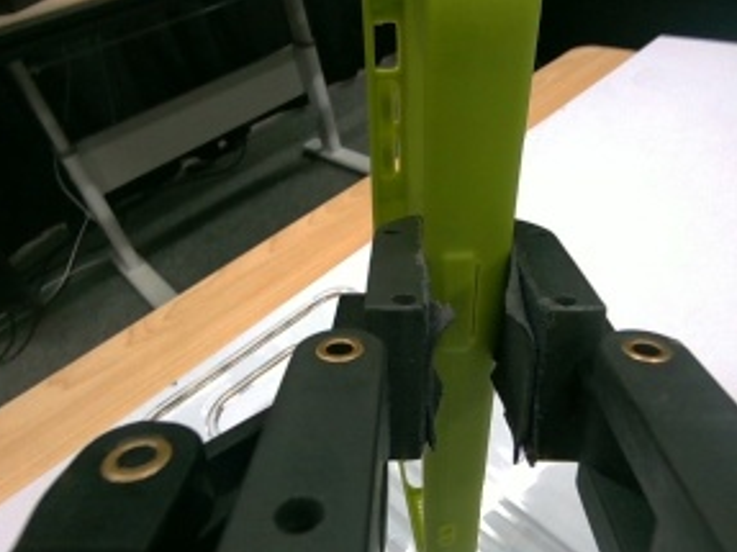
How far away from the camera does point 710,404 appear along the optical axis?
2.44 inches

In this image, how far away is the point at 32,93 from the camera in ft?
4.360

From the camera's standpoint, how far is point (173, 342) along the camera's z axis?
38.8 cm

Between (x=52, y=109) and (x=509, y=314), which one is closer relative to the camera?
(x=509, y=314)

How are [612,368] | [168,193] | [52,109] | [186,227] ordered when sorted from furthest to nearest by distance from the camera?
[168,193] → [186,227] → [52,109] → [612,368]

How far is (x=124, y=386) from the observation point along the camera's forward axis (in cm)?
36.4

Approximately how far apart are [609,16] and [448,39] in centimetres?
125.0

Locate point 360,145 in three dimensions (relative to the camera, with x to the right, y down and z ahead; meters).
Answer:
(-0.022, -0.458, 1.977)

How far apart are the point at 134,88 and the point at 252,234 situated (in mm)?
499

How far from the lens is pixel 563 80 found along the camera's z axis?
23.12 inches

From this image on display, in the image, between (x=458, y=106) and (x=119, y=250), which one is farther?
(x=119, y=250)

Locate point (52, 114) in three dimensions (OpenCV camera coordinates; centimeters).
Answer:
(-73.1, -37.7, 137.4)

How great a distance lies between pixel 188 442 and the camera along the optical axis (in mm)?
64

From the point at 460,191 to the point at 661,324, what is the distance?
9.69 inches

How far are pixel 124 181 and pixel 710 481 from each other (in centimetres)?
173.3

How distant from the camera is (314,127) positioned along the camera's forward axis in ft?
7.207

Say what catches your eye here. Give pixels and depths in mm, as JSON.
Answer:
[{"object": "green phone case", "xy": [460, 173], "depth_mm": 87}]

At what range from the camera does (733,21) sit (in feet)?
2.860
